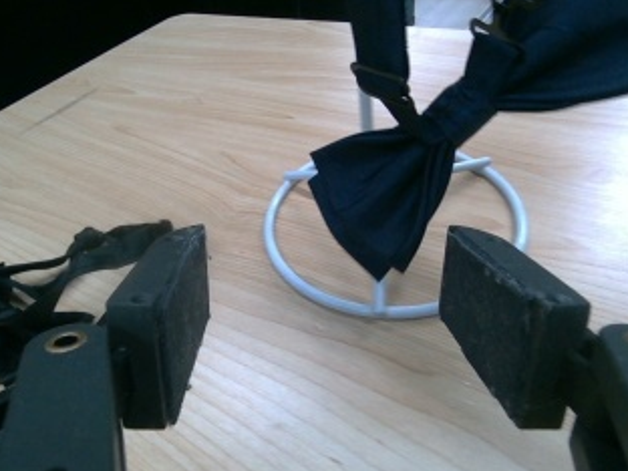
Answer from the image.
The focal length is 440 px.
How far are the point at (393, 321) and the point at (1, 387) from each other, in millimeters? approx. 181 mm
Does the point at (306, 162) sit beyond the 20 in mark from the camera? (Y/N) N
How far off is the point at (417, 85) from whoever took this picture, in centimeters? approx. 34.1 cm
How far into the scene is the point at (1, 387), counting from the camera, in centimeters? approx. 19.2 cm
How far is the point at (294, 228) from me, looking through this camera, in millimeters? approx. 245 mm
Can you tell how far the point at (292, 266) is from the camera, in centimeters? approx. 22.4 cm
